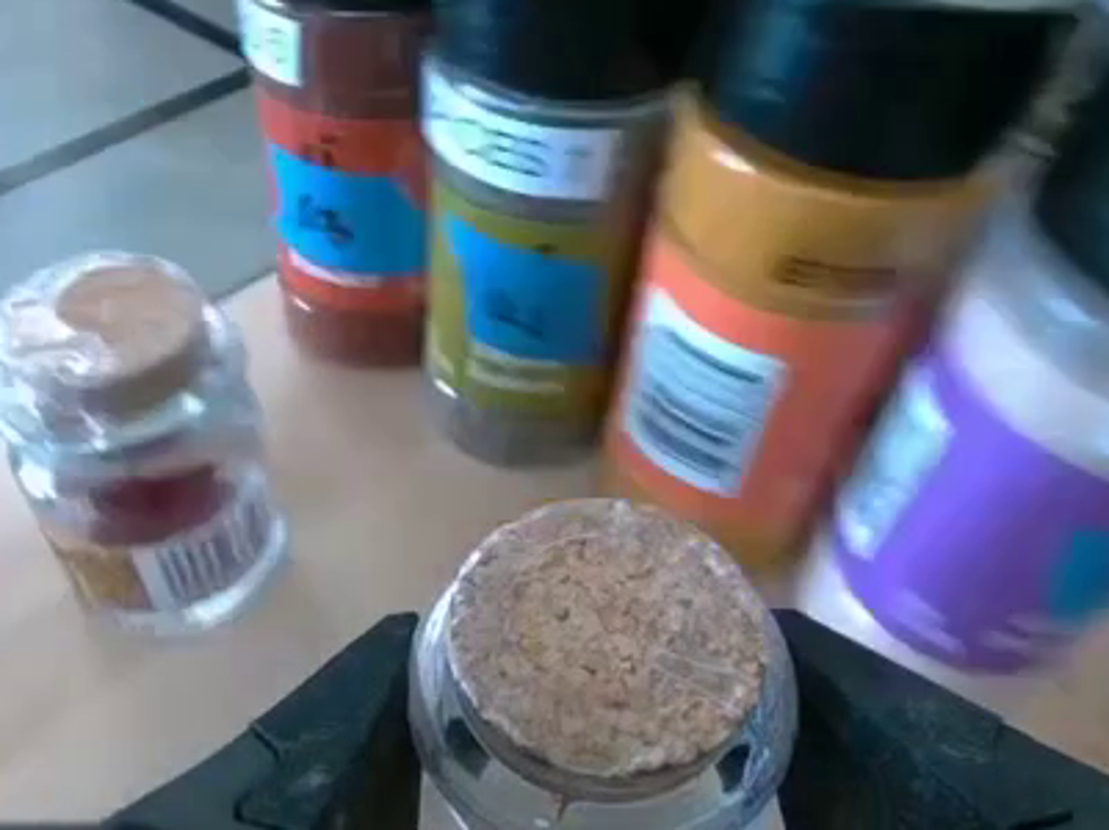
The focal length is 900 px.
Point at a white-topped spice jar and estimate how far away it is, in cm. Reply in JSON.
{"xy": [120, 391], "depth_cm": 12.7}
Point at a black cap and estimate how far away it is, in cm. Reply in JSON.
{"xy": [880, 84], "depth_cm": 10.6}
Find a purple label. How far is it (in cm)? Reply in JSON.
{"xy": [999, 543], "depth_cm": 12.8}
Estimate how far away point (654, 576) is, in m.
0.083
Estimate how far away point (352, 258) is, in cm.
18.6
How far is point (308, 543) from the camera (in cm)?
18.0
